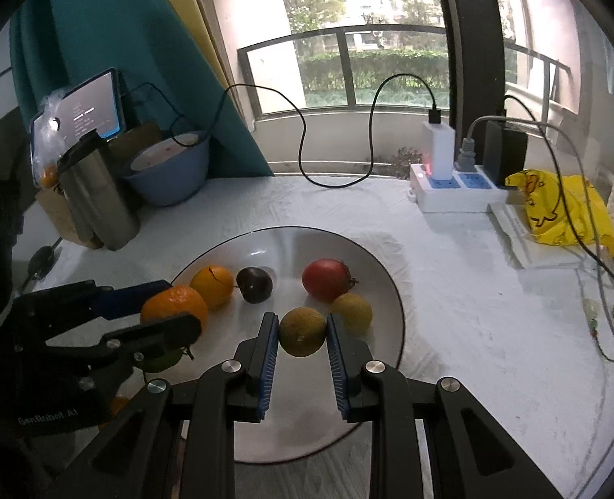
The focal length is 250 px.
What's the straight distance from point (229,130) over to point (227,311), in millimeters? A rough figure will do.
Somewhere around 248 millimeters.

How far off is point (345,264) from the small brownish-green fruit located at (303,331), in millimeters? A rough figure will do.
roughly 76 millimeters

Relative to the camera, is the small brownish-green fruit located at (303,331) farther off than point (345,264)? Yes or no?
no

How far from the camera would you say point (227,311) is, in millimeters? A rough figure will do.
Somewhere near 183 millimeters.

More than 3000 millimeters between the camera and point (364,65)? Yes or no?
no

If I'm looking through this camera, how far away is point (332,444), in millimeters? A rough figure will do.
The depth is 86 millimeters.

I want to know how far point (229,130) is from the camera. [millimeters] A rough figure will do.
That's 303 millimeters.

